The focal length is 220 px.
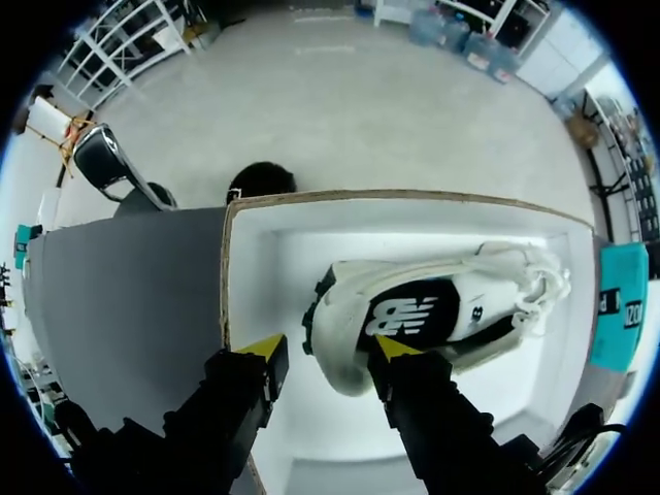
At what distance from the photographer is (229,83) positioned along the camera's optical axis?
3.625ft

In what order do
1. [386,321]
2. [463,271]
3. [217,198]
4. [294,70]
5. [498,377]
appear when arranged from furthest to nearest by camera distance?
[294,70] → [217,198] → [498,377] → [386,321] → [463,271]

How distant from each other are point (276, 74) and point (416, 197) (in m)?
1.622

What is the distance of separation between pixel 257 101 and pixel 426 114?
3.459 feet

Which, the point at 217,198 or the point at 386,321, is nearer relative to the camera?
the point at 386,321

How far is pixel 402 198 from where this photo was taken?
108 mm

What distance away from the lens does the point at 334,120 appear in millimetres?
1040

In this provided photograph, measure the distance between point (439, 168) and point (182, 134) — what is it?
5.408ft

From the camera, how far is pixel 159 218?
8.40 inches

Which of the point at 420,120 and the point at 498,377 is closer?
the point at 498,377

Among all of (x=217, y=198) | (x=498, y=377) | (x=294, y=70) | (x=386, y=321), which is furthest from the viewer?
(x=294, y=70)

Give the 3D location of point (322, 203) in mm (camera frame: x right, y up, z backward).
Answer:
(-5, 27, -113)

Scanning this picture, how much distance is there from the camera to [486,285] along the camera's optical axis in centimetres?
11.5

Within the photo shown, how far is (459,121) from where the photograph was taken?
1039 millimetres

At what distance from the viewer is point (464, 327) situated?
119 mm

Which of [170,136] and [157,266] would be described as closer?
[157,266]

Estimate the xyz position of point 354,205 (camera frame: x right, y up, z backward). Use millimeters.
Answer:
(13, 27, -120)

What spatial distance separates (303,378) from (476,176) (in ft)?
4.331

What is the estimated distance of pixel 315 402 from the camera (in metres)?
0.187

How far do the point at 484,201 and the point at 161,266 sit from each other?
1.054 feet

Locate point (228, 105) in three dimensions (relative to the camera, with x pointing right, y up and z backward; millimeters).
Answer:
(-681, 981, -1076)

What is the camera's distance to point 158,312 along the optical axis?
20.1 cm
